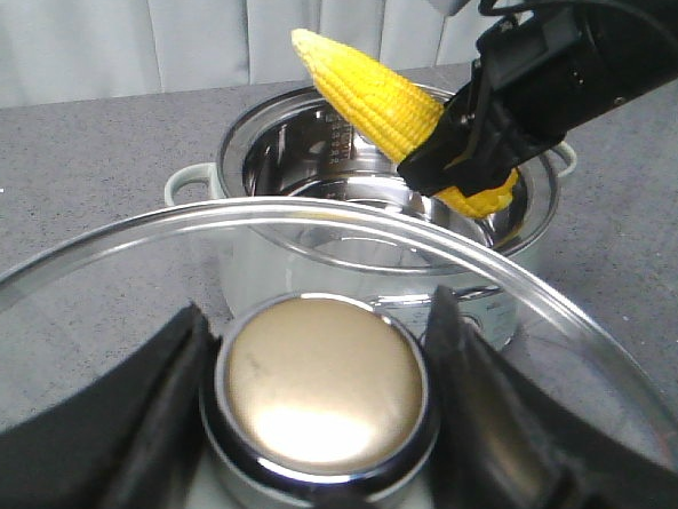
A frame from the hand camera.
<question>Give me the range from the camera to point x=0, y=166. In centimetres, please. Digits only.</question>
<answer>58.1</answer>
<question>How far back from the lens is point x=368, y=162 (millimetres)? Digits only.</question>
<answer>512</answer>
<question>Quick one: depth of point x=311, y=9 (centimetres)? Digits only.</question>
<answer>70.7</answer>
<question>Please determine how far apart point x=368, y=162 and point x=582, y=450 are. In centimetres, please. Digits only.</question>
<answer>45.3</answer>
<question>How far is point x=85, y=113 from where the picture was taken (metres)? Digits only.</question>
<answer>0.670</answer>
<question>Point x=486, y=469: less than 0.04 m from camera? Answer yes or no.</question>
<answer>No</answer>
